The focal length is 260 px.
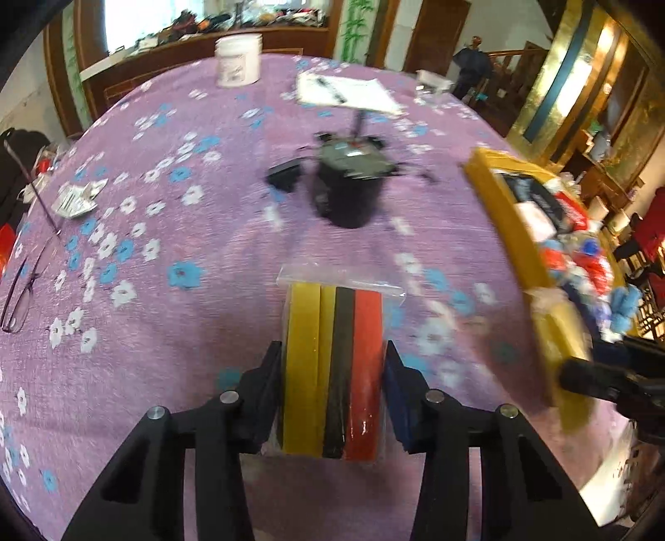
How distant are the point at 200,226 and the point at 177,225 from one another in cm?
2.3

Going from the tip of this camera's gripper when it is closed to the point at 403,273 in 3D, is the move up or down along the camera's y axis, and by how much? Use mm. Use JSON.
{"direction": "up", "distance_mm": 41}

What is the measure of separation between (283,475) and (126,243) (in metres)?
0.215

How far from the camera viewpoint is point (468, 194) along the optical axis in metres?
0.264

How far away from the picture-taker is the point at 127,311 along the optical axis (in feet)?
0.466

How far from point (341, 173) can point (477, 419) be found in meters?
0.160

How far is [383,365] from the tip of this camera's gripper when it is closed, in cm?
3.3

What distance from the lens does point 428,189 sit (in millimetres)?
250

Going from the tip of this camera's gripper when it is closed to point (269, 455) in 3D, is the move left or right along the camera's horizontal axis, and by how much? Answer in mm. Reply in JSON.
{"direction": "left", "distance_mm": 35}

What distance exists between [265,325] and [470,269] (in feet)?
0.579

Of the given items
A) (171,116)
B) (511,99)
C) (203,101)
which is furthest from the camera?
(511,99)

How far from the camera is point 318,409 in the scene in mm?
95

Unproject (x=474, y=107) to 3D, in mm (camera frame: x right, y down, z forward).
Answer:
(1792, -2176, 2284)

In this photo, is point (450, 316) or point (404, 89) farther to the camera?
point (404, 89)

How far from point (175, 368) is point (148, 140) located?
32.1 centimetres

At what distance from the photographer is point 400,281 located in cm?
18.6

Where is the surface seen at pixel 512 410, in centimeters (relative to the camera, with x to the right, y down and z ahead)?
(6.0, 4.3, 6.1)

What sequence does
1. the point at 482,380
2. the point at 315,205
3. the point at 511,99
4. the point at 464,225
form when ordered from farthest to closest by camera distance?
the point at 511,99, the point at 464,225, the point at 315,205, the point at 482,380

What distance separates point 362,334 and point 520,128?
2.442 m

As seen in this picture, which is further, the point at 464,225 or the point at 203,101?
the point at 203,101

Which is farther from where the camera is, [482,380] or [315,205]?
[315,205]

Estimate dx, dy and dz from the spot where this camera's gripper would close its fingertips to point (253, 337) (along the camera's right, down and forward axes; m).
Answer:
(-0.048, 0.000, 0.019)

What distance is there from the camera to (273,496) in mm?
102

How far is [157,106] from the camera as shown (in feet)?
1.008

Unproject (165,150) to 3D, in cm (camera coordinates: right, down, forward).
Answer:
(-20.7, -16.1, 23.8)

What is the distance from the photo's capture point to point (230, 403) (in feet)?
0.239

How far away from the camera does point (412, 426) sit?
0.068 meters
